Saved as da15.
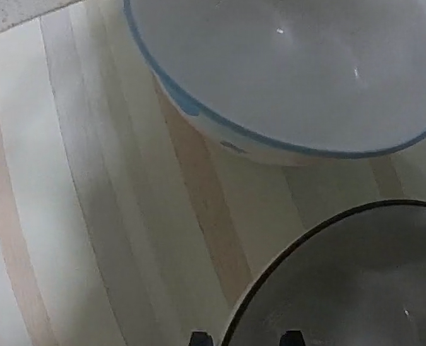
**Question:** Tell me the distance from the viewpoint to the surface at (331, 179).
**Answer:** 17.4 cm.

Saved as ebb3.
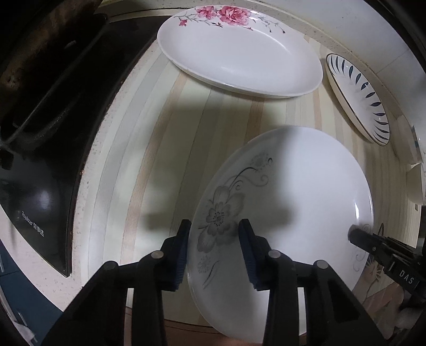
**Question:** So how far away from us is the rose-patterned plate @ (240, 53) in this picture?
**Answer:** 17.2 cm.

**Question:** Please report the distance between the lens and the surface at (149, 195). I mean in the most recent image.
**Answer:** 14.1 cm.

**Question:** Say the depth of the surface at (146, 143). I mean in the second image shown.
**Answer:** 14.5 cm.

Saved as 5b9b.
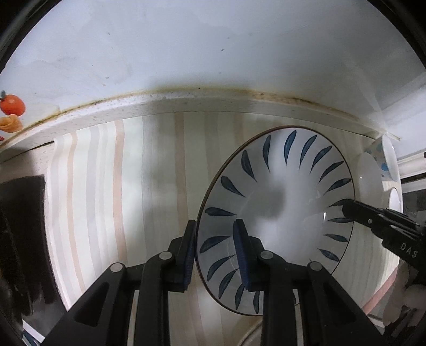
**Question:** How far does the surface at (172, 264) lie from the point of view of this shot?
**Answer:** 6.7 cm.

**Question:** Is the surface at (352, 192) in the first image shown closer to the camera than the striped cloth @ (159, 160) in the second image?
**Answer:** Nope.

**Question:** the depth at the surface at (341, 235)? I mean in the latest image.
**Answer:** 13.0 cm.

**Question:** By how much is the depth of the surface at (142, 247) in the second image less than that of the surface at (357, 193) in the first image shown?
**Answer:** 3.9 cm.

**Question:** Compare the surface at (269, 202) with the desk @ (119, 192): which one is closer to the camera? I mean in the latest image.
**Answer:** The surface at (269, 202).

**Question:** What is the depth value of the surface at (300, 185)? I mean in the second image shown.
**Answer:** 16.1 cm.

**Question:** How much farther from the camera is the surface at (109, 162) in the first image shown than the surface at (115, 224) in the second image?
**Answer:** 3.5 cm.

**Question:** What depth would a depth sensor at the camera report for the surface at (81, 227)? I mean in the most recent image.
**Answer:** 16.8 cm.

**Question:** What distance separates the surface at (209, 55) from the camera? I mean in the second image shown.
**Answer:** 16.6 cm.

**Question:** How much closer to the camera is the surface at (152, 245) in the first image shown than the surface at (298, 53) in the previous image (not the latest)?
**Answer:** 2.8 cm.

